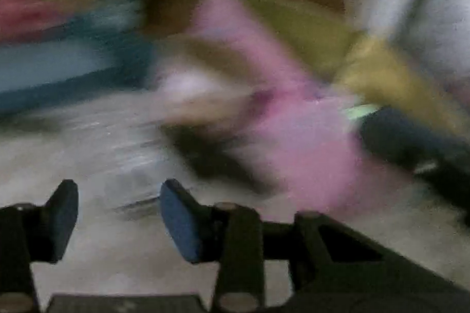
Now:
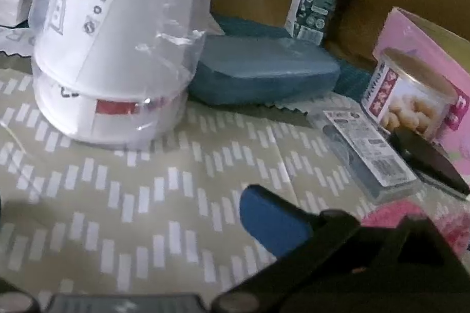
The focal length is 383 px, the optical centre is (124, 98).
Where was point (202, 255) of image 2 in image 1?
out of view
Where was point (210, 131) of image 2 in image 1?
out of view
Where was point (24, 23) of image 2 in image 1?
out of view
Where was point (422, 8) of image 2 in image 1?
out of view
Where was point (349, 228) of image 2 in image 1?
on the gripper
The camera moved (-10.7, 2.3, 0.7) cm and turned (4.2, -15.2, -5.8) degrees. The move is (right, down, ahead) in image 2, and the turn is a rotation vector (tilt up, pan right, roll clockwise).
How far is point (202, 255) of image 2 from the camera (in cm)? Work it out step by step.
Same point in image 1: out of view, so can't triangulate
Estimated depth: about 14.6 cm
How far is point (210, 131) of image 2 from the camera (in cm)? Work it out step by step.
Same point in image 1: out of view, so can't triangulate
Estimated depth: about 21.9 cm
